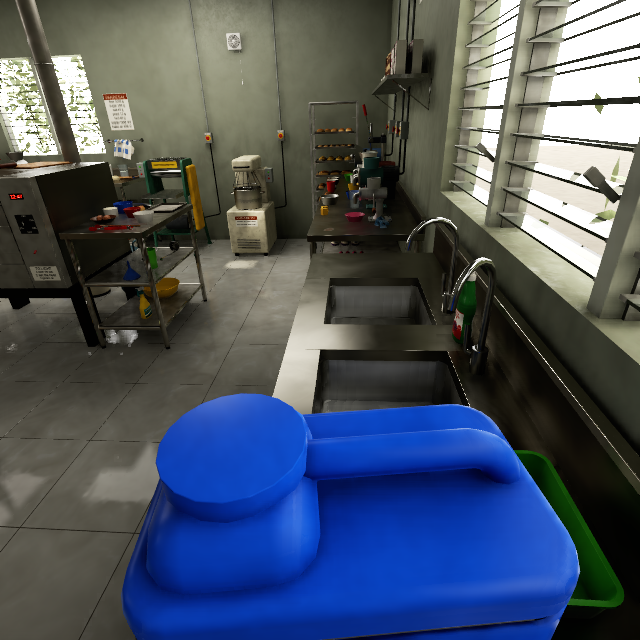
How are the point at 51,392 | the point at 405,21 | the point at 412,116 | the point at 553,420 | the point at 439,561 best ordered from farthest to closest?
the point at 405,21
the point at 412,116
the point at 51,392
the point at 553,420
the point at 439,561

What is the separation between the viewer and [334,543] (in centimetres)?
25.1

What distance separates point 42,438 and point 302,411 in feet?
6.338

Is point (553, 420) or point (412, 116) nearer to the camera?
point (553, 420)

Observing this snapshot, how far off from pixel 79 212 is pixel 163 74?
111.33 inches

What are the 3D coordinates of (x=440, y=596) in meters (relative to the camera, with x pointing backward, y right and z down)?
(-0.225, 0.069, 0.158)

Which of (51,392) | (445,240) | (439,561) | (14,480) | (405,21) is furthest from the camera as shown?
(405,21)

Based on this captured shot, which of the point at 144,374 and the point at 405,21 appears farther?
the point at 405,21

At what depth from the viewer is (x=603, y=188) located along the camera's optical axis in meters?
0.662

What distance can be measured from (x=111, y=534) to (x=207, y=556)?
176.6cm

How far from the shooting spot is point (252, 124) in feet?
15.798

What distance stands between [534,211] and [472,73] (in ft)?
18.428

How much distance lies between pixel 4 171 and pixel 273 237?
9.253ft

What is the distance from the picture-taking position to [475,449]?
0.273 m

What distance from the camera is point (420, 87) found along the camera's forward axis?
2.445 metres

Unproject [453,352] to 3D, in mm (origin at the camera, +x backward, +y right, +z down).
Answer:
(-1133, 385, 94)

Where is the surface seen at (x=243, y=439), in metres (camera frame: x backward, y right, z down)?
(-0.266, -0.052, 0.081)

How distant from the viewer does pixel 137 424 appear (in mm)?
2195

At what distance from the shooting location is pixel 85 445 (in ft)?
6.775

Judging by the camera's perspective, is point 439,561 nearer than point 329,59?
Yes

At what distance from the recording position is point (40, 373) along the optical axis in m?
2.679

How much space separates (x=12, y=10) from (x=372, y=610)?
6.613 m

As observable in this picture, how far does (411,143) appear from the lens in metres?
2.803
